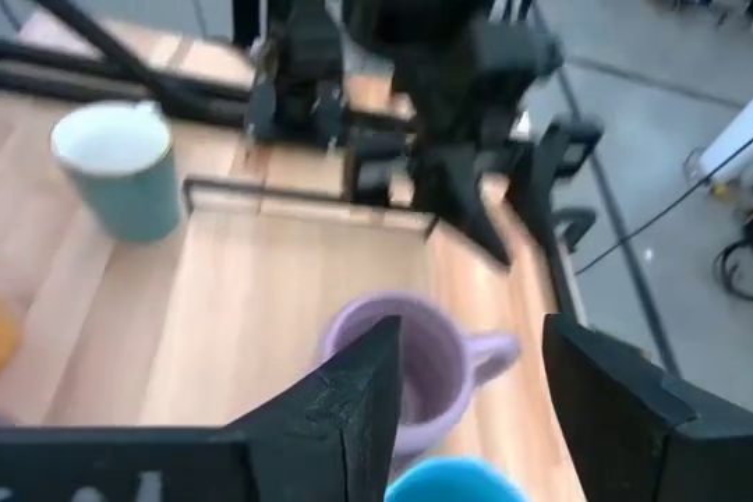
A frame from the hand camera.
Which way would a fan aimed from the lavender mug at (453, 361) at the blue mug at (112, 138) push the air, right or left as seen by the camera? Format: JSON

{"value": "left"}

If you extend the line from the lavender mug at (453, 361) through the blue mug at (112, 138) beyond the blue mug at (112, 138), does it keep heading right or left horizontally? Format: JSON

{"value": "left"}

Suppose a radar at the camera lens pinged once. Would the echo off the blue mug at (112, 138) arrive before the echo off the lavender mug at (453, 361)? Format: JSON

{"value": "no"}

